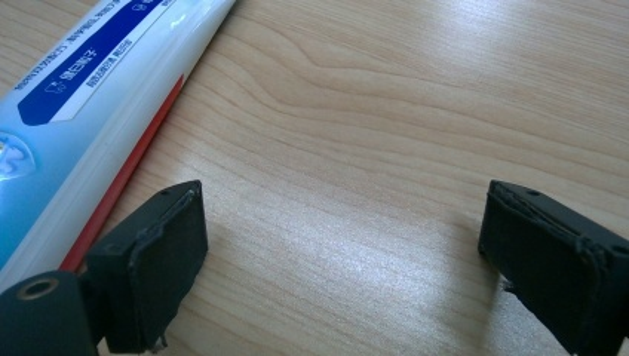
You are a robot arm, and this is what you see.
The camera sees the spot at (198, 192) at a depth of 8.4 centimetres.
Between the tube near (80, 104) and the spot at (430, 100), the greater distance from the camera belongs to the spot at (430, 100).
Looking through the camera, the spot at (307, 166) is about 11.6 centimetres away.
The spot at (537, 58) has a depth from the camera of 14.0 centimetres.
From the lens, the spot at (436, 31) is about 14.8 centimetres away.
